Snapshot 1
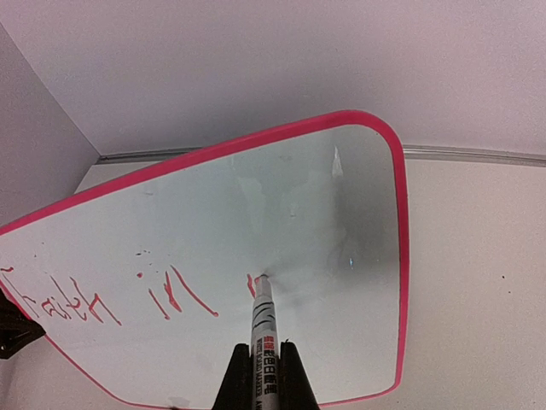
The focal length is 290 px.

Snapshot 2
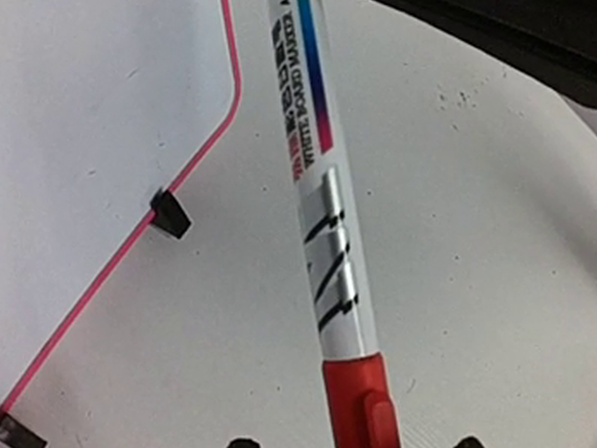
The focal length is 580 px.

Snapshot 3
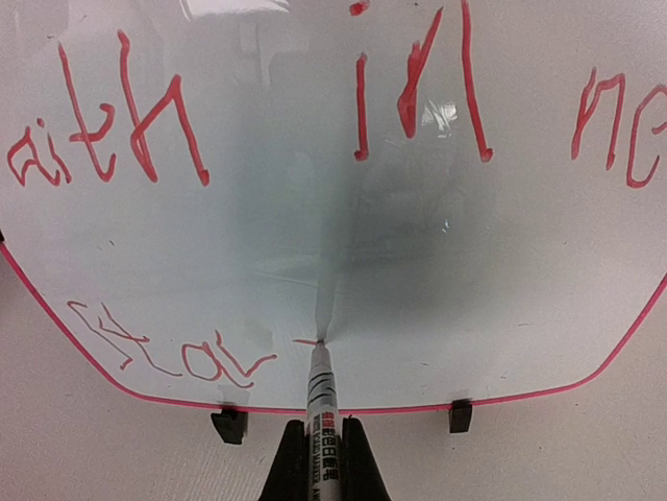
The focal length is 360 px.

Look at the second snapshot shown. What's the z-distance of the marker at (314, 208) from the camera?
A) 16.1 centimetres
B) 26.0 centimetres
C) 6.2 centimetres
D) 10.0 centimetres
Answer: D)
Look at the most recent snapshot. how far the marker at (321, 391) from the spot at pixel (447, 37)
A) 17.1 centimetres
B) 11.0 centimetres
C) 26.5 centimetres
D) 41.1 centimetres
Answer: B)
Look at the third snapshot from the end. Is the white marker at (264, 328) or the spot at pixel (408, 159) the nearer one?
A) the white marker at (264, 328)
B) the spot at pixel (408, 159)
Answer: A)
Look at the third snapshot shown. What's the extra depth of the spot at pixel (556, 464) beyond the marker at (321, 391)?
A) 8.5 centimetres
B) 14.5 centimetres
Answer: A)
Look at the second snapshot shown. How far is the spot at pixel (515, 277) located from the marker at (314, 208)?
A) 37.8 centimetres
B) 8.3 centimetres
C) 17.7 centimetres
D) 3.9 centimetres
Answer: A)
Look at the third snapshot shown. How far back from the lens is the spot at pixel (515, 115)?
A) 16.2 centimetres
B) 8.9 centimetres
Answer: B)
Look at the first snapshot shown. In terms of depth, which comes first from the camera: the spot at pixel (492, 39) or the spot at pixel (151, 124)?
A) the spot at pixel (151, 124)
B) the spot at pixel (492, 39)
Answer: B)
